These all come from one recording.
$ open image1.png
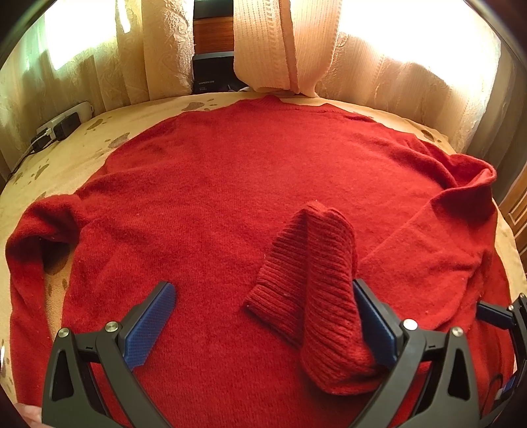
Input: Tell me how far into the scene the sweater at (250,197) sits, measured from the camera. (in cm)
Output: 15.1
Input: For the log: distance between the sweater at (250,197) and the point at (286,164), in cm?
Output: 5.3
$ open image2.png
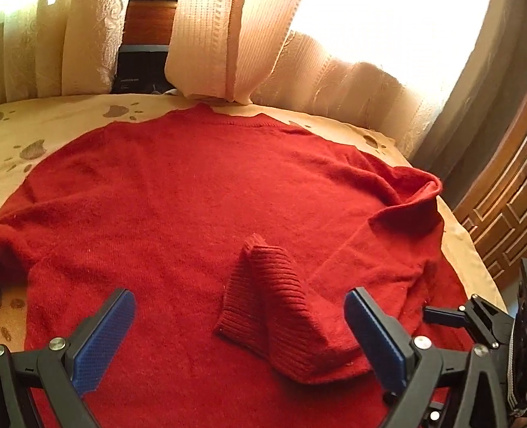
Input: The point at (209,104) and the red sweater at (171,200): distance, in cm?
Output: 22.9
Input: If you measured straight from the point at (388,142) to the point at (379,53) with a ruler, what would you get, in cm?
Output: 21.9
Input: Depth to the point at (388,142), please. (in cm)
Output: 54.9
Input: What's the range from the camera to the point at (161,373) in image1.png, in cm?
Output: 7.5
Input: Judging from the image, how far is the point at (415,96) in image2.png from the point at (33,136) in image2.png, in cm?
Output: 75.1
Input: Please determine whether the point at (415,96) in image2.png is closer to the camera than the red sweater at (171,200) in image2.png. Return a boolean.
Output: false
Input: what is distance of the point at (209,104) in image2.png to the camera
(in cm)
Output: 36.3
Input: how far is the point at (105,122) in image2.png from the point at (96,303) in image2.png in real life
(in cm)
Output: 24.6
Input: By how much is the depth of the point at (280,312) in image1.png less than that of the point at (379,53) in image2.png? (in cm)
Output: 34.1
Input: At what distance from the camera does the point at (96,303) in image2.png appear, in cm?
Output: 12.0
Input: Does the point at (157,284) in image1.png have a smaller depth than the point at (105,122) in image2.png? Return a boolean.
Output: true
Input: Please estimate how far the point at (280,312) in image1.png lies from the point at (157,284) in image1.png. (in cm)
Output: 6.7
